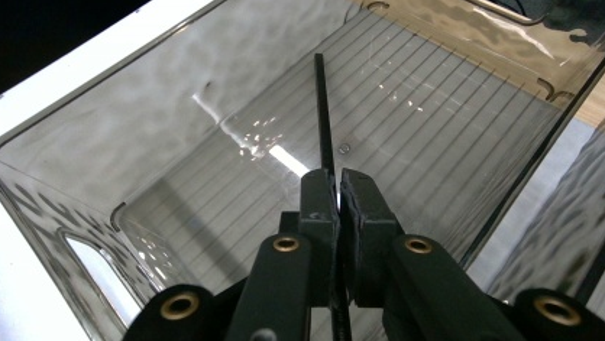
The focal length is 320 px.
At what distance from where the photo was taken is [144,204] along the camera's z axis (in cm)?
19.0

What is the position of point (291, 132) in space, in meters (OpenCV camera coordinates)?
(-0.007, -0.025, 0.204)

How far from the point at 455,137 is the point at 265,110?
0.401 ft

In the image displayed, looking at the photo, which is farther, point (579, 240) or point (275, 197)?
point (275, 197)

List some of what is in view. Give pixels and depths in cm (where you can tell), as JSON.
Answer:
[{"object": "chopstick", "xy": [323, 111]}, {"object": "bin wall", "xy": [139, 133], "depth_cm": 16.8}]

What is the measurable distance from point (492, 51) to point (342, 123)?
11.8 centimetres

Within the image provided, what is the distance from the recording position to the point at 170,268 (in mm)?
172

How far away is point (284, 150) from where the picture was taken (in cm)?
19.8

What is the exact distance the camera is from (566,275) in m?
0.099

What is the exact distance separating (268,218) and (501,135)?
0.150 m

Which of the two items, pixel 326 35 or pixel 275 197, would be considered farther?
pixel 326 35

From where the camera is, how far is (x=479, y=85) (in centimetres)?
20.9

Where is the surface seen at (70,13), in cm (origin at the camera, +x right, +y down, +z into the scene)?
(-20.5, -13.9, 27.5)

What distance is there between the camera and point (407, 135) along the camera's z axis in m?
0.197

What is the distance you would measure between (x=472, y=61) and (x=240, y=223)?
191mm

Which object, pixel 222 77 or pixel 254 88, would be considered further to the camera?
pixel 254 88

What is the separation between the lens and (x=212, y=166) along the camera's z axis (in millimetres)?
197

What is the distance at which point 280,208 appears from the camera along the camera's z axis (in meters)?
0.182
